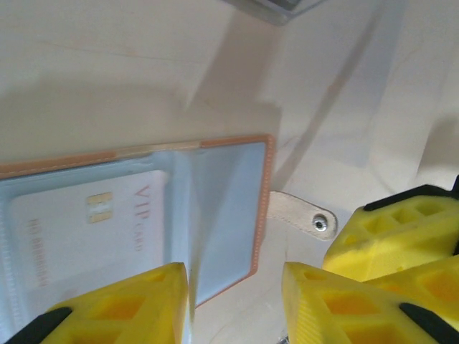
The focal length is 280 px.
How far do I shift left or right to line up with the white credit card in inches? Left: 2.2 inches.
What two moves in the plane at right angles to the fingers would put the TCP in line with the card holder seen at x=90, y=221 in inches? Left: 2.2 inches, up: 0.3 inches.
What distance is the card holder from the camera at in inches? ~4.2 inches.
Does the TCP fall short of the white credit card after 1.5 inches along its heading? No.
